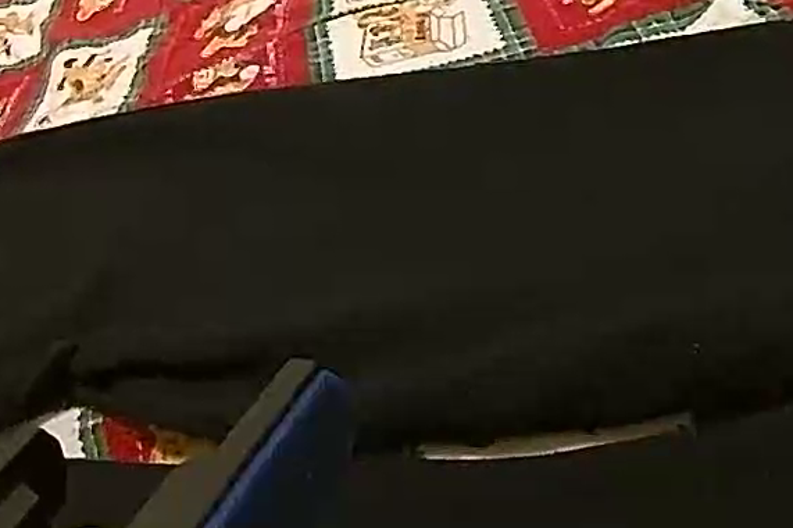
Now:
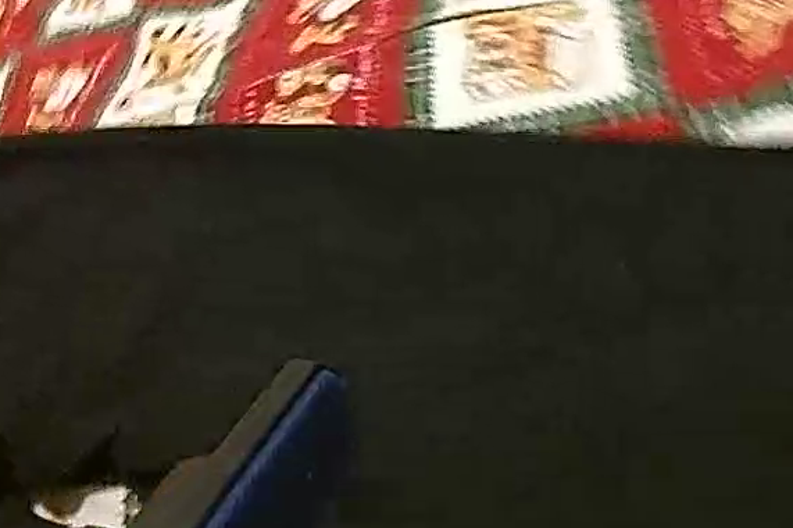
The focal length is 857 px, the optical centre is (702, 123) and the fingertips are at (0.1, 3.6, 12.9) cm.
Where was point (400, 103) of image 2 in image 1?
[307, 77]
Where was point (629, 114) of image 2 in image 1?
[503, 57]
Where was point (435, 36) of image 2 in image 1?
[331, 29]
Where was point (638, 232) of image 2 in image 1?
[527, 131]
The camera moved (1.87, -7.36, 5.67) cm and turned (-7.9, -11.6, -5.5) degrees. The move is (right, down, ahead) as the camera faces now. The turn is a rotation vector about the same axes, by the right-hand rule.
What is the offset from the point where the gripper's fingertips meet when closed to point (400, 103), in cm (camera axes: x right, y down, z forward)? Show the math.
In image 1: (307, 77)
Lens distortion: large, but it has little effect on this depth
With the camera's turn undone = (307, 77) rotated by (7.9, 11.6, 5.5) degrees = (508, -64)
Disparity in y = -64 − 103 = -167 px
Pixels from centre = -64 − 123 = -187 px
Depth = (focal length × move down − pixels from centre × move ahead) / disparity = (857 × (-7.36) − (-187) × 5.67) / (-167) = (-6307.52 − (-1060.29)) / (-167) = -5247.23 / (-167) = 31.4 cm
Right of the camera ≈ -11.6 cm
Down from the camera ≈ -0.7 cm
Offset = (right, down, depth) − fingertips = (-11.6, -0.7, 31.4) − (0.1, 3.6, 12.9) = (-11.7, -4.3, 18.5) cm
Would the fingertips close on that exact spot? no
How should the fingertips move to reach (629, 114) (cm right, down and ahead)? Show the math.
In image 1: (503, 57)
Lens distortion: small
With the camera's turn undone = (503, 57) rotated by (7.9, 11.6, 5.5) degrees = (691, -71)
Disparity in y = -71 − 114 = -185 px
Pixels from centre = -71 − 123 = -194 px
Depth = (focal length × move down − pixels from centre × move ahead) / disparity = (857 × (-7.36) − (-194) × 5.67) / (-185) = (-6307.52 − (-1099.98)) / (-185) = -5207.54 / (-185) = 28.1 cm
Right of the camera = (x − centre x) × depth / focal length = (629 − 702) × 28.1 / 857 = -2.4 cm
Down from the camera = (y − centre y) × depth / focal length = (114 − 123) × 28.1 / 857 = -0.3 cm
Offset = (right, down, depth) − fingertips = (-2.4, -0.3, 28.1) − (0.1, 3.6, 12.9) = (-2.5, -3.9, 15.2) cm
Would the fingertips close on that exact spot? no
